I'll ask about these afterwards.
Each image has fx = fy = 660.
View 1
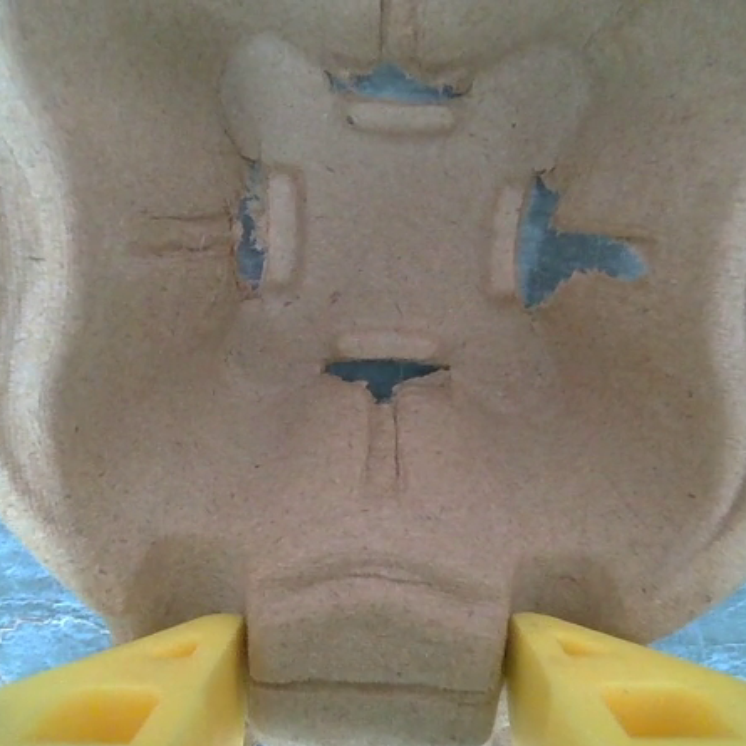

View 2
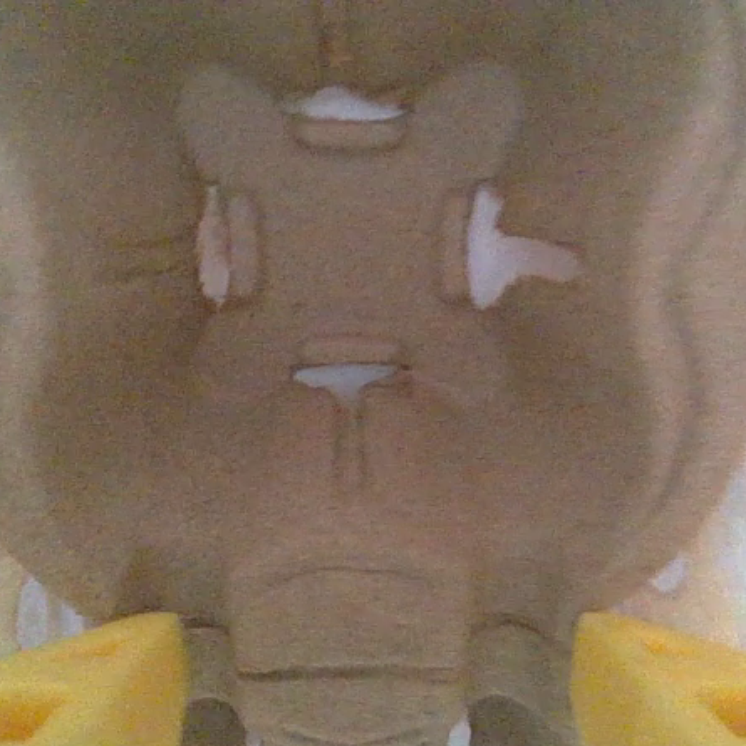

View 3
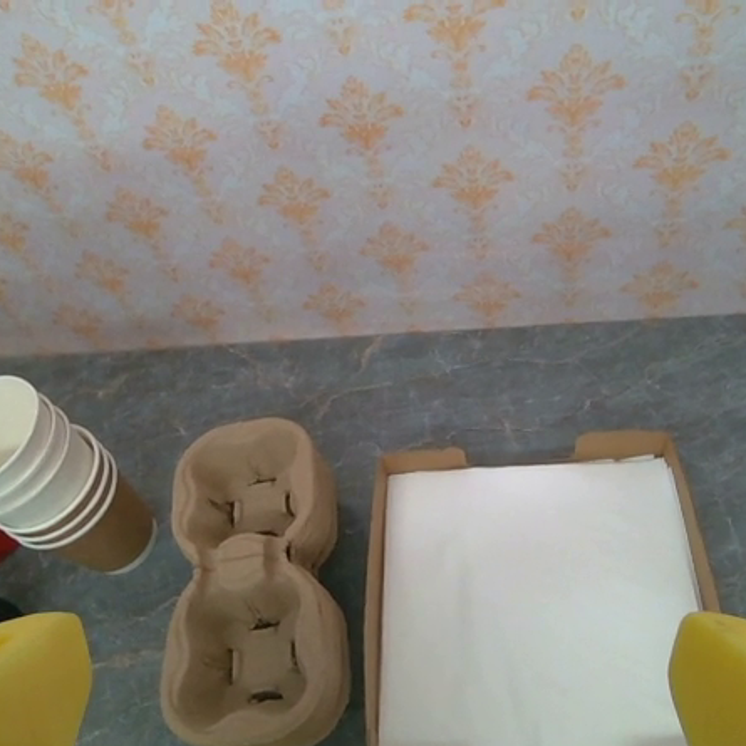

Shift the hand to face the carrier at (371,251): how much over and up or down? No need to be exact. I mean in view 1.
0 cm to the left, 5 cm up
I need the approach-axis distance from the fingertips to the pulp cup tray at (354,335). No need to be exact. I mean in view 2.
~3 cm
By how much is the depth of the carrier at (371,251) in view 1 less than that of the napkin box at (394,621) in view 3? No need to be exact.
33 cm
